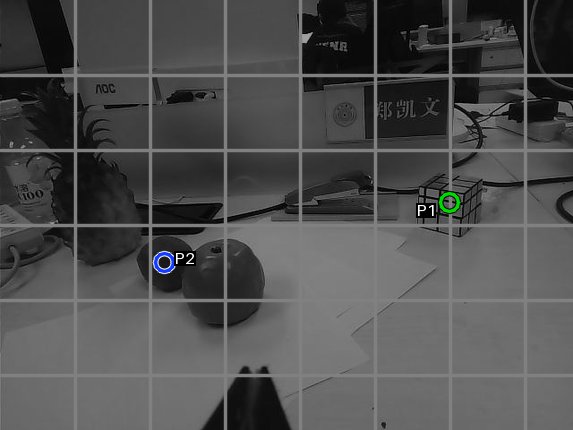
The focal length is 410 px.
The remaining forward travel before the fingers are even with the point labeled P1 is 0.369 meters.
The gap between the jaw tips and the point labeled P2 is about 0.367 meters.
